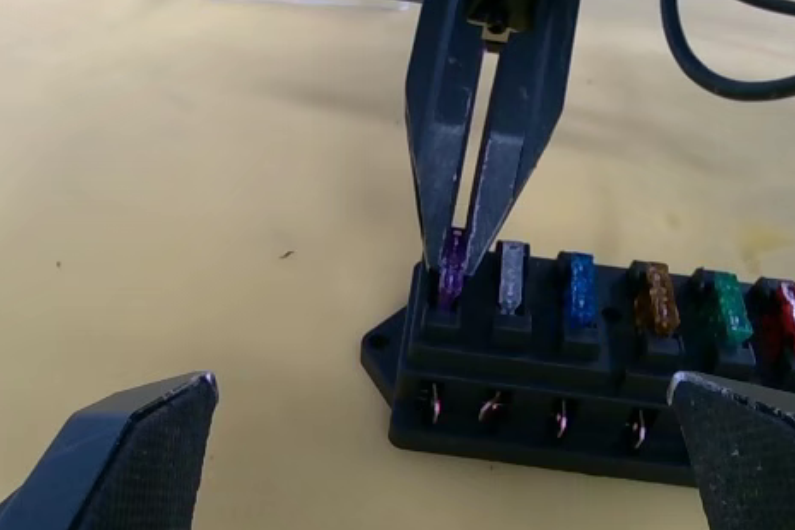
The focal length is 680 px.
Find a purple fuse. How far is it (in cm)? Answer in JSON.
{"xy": [453, 257], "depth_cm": 14.8}
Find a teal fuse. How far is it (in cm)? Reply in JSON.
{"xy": [730, 317], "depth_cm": 15.0}
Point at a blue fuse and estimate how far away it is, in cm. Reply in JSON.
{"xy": [578, 303], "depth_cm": 15.1}
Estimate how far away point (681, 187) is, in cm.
22.9
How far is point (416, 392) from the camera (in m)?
0.155
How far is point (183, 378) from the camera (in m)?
0.094
